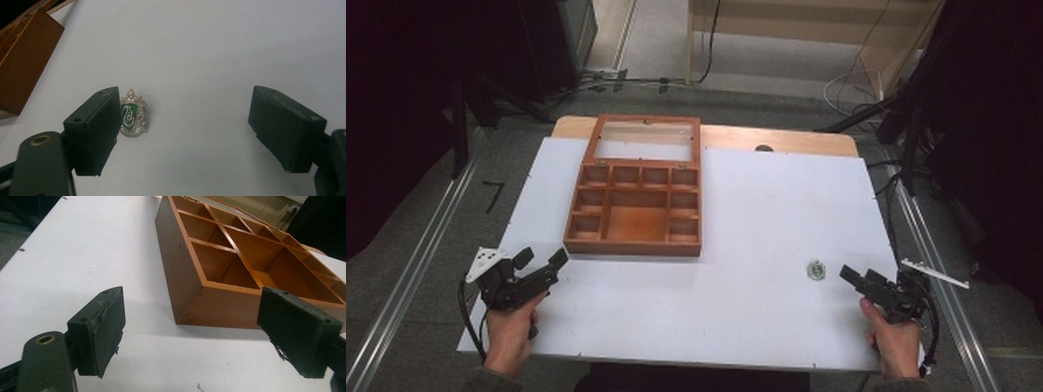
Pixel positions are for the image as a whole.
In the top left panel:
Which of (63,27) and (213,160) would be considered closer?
(213,160)

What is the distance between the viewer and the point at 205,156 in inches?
4.67

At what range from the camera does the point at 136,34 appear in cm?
22.9

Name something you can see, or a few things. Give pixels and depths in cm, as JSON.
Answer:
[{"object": "badge", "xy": [133, 113], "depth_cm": 15.1}]

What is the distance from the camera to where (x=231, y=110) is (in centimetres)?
12.6

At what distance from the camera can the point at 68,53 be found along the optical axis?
295 millimetres

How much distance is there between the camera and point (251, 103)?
0.310 ft

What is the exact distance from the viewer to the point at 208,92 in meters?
0.14

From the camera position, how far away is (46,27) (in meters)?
0.33

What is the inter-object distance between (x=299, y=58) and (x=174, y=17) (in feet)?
0.46

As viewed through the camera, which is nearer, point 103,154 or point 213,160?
point 103,154

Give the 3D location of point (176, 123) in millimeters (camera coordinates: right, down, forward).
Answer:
(3, 20, 140)

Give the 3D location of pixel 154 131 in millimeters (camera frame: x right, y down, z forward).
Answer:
(-15, 27, 146)

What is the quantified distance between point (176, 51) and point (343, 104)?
0.438ft

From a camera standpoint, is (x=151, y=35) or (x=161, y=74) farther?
(x=151, y=35)

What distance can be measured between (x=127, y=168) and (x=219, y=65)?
112mm

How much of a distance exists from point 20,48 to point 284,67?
36.7 cm

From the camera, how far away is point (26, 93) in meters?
0.28
